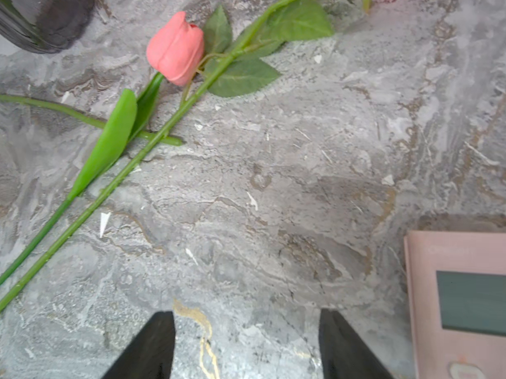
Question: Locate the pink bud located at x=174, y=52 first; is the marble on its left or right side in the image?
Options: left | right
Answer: right

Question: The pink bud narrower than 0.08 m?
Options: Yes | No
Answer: Yes

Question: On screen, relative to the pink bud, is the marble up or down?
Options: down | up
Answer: down

